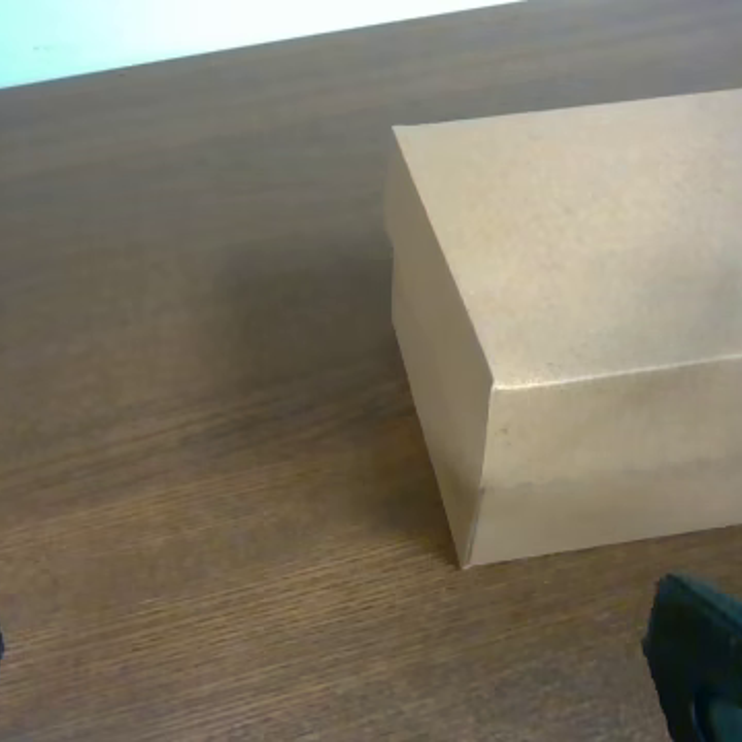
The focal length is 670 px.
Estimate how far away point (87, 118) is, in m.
0.49
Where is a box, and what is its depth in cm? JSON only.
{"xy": [693, 260], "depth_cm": 18.7}
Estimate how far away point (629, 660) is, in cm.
21.4
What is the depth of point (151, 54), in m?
0.55
